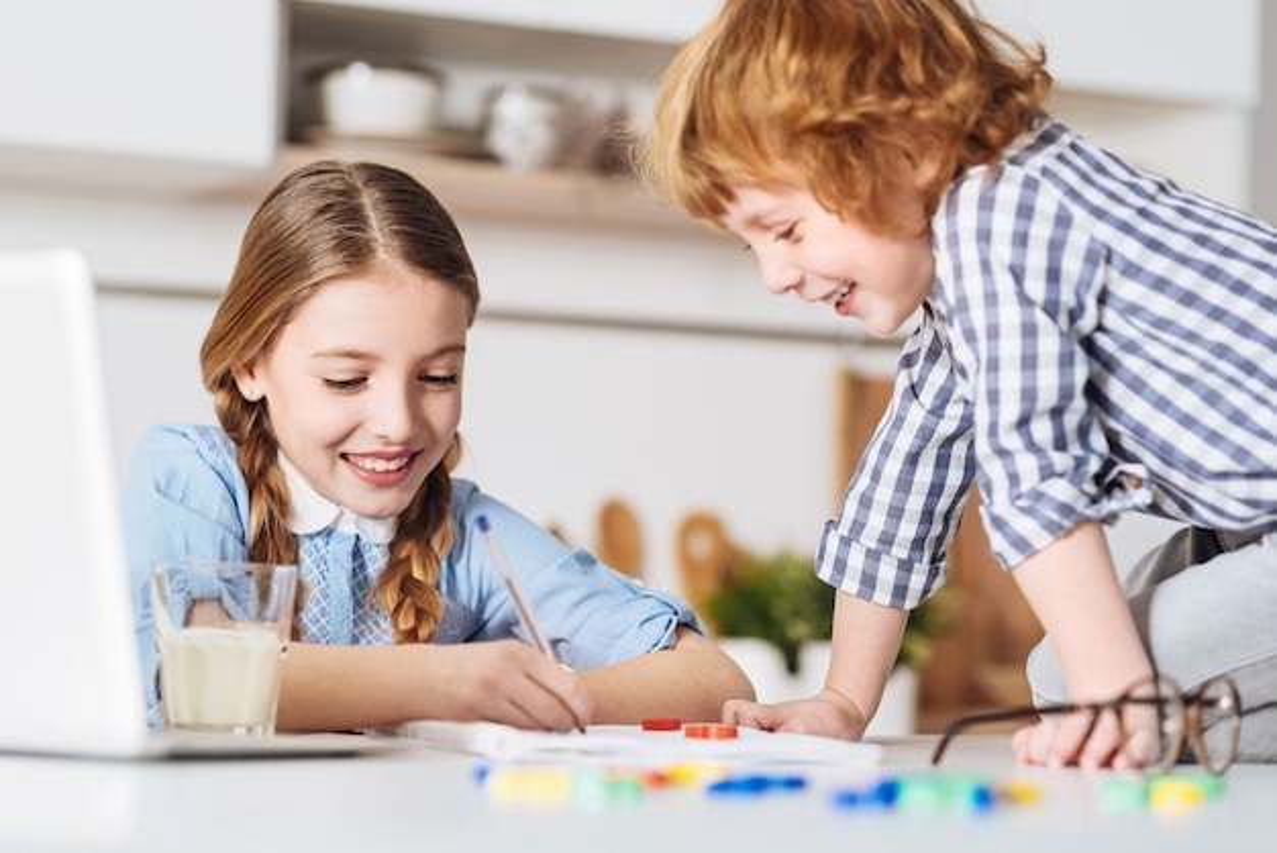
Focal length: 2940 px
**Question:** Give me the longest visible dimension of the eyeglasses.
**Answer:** 0.5ft

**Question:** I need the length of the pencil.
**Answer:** 0.4ft

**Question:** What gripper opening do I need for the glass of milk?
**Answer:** 0.3ft

